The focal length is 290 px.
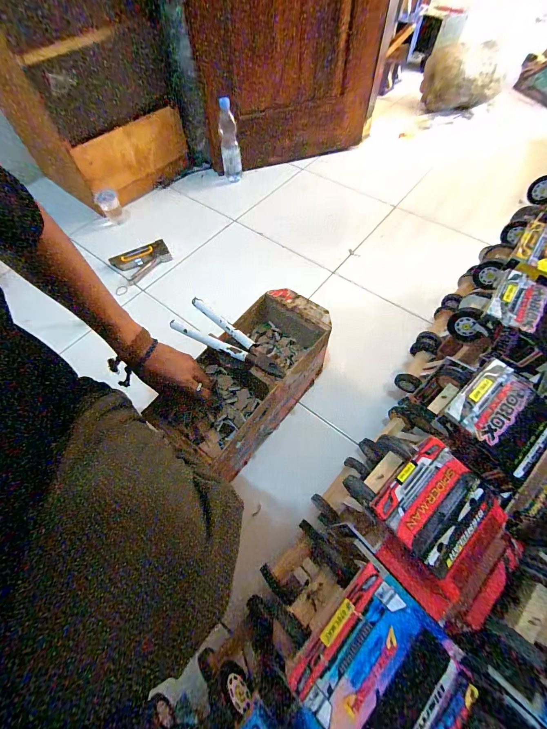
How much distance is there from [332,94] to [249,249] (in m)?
0.580

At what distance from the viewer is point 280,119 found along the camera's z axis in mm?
994

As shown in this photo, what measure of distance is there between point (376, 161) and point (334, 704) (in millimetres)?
1574

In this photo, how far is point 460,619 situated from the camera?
0.279 meters

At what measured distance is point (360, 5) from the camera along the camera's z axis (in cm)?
74.2

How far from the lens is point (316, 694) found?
20.8 cm

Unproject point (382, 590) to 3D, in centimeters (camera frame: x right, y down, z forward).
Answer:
(8.9, 18.3, 23.7)

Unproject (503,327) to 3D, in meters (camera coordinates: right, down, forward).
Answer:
(0.291, -0.047, 0.370)

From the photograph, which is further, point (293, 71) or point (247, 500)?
point (293, 71)

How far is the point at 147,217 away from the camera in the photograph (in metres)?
1.007

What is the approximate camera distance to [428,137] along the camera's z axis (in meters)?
1.247

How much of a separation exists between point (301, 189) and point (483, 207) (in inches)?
40.47

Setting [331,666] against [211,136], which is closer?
[331,666]

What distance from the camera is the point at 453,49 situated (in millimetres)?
1102

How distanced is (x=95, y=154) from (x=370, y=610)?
119.4 cm

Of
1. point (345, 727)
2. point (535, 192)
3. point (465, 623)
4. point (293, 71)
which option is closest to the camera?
point (345, 727)

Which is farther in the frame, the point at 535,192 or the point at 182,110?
the point at 182,110

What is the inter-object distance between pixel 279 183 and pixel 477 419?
1.053 metres

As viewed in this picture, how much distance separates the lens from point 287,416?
66.6 cm

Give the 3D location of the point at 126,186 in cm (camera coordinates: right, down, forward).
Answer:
(-49.6, -59.9, 98.6)

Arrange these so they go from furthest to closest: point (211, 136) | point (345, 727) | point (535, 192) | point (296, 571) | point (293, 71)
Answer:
point (211, 136)
point (293, 71)
point (535, 192)
point (296, 571)
point (345, 727)

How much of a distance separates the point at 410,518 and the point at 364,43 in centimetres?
122.0

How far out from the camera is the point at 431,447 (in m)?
0.294
